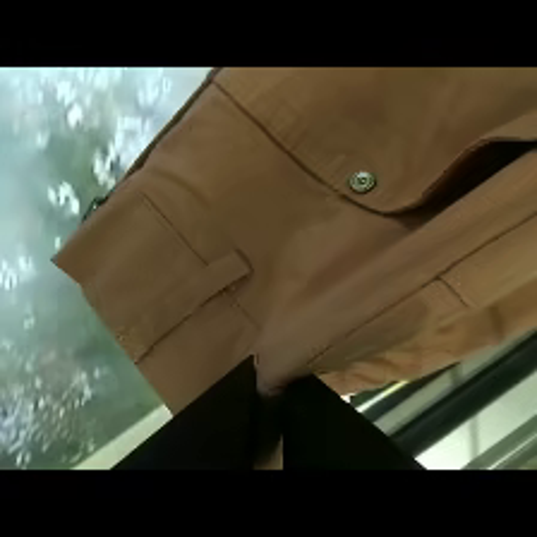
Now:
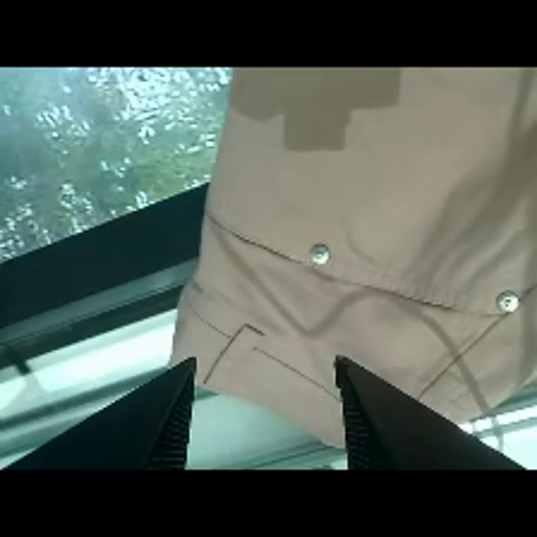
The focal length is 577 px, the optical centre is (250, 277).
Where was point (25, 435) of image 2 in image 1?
out of view
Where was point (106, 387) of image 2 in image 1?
out of view
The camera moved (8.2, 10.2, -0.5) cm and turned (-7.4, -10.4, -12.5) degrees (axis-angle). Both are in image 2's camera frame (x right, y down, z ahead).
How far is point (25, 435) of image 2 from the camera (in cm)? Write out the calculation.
In image 1: out of view, so can't triangulate
Depth by eye ≈ 38.8 cm
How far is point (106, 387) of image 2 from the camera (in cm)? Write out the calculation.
In image 1: out of view, so can't triangulate
Depth by eye ≈ 36.2 cm
